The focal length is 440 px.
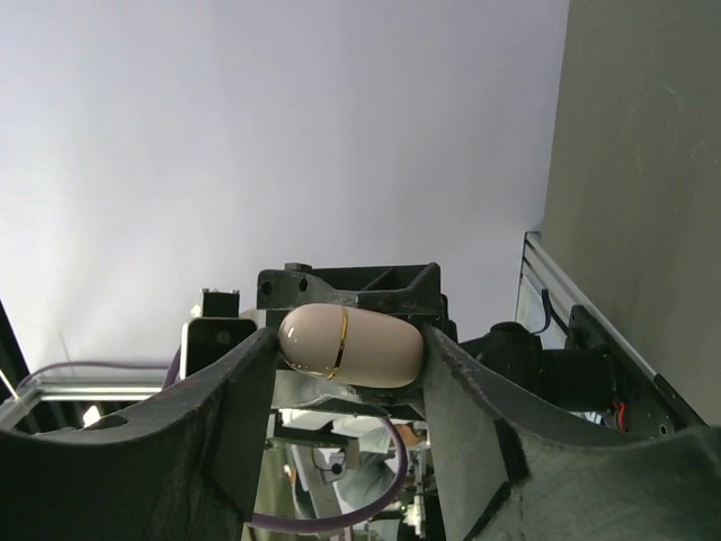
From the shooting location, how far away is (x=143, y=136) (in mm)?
651

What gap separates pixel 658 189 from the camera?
0.363 meters

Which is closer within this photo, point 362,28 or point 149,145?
point 362,28

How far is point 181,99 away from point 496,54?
0.443 metres

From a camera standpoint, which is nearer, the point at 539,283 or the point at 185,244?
the point at 539,283

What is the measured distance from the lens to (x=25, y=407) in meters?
0.791

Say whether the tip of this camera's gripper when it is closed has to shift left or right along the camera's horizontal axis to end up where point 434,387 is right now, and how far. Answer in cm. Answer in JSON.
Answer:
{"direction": "right", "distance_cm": 2.5}

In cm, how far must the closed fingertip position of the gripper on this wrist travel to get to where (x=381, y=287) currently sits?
5.2

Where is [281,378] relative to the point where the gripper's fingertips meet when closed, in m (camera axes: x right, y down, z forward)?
(-0.037, 0.033, 0.075)

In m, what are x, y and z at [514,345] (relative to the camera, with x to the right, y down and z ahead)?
(0.142, 0.066, 0.406)

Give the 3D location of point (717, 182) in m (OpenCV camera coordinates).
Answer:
(0.244, -0.063, 0.299)

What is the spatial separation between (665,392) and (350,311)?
347 mm

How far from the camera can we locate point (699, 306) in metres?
0.319

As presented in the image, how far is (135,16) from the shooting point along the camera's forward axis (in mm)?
586

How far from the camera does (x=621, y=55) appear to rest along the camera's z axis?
412 mm

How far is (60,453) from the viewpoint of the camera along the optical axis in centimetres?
4.2

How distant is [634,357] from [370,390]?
35.8cm

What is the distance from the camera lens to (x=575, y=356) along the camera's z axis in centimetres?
42.4

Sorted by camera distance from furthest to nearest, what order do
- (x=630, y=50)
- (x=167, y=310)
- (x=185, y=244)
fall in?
(x=167, y=310) → (x=185, y=244) → (x=630, y=50)

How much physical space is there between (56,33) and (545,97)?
26.65 inches

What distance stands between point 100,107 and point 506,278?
2.214 feet

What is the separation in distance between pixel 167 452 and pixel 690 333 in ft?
1.264

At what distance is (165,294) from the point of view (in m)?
0.762

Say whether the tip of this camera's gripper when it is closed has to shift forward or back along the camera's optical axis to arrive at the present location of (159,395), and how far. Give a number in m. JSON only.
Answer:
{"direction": "back", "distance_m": 0.061}

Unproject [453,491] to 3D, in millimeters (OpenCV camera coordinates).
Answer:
(22, 51, 103)

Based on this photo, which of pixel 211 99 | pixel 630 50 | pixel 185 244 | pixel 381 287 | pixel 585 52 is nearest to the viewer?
pixel 381 287

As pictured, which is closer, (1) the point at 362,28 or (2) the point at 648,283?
(2) the point at 648,283
